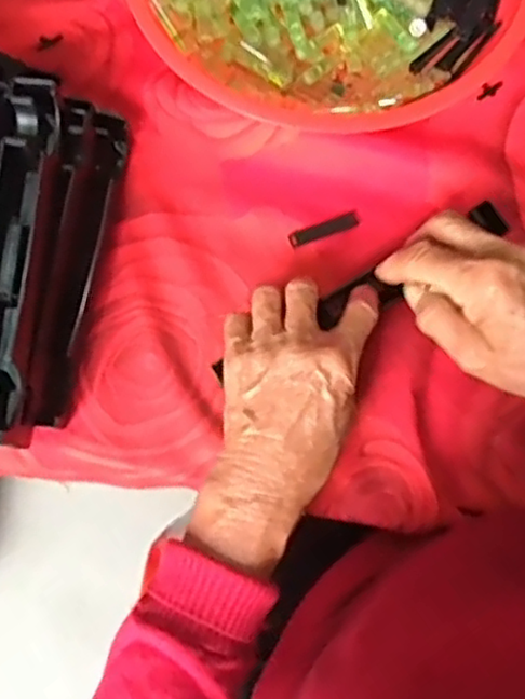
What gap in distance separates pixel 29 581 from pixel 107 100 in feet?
2.384

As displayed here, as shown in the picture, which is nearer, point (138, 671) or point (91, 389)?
point (138, 671)

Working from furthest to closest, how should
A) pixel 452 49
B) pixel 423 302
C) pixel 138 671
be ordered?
pixel 452 49, pixel 423 302, pixel 138 671

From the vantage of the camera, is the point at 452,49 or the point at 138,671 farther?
the point at 452,49

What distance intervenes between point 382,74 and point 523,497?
27.8 cm

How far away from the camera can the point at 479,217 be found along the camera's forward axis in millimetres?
451

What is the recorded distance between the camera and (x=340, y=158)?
0.474 metres

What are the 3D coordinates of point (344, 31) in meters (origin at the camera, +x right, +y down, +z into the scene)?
(0.054, -0.213, 0.481)

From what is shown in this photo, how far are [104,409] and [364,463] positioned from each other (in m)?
0.160

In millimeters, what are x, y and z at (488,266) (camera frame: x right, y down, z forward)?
(110, -41, 363)

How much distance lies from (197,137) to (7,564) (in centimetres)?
72.4

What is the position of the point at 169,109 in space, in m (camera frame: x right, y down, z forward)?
(-0.062, -0.161, 0.483)

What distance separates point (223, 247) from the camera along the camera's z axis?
47.7cm

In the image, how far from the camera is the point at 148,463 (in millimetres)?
453

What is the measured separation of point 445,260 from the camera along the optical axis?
1.242 feet

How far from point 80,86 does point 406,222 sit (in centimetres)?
23.7

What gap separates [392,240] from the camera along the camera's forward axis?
1.577 ft

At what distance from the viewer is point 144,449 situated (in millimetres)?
451

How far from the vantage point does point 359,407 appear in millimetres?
459

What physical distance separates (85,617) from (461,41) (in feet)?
2.815

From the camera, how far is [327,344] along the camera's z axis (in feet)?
1.275

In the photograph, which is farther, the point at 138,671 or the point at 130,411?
the point at 130,411

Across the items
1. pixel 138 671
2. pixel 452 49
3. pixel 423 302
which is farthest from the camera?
pixel 452 49
